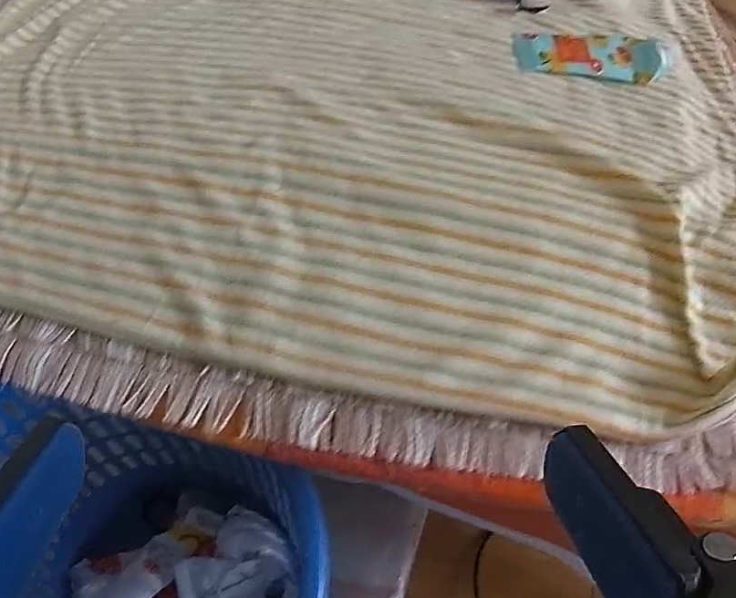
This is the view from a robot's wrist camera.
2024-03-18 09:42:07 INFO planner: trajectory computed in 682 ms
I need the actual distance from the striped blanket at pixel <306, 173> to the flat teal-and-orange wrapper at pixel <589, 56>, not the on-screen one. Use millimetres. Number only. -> 204
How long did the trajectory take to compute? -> The trajectory took 682 ms to compute.
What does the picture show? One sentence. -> A striped cloth with a fringe below it covers a surface, with a small colourful wrapper on top and a blue basket of crumpled items below, seen between two dark gripper fingers.
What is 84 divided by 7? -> 12
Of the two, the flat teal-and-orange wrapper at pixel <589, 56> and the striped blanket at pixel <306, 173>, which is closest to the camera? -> striped blanket
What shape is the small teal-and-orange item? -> A long, thin rectangle
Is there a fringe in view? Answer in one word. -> Yes
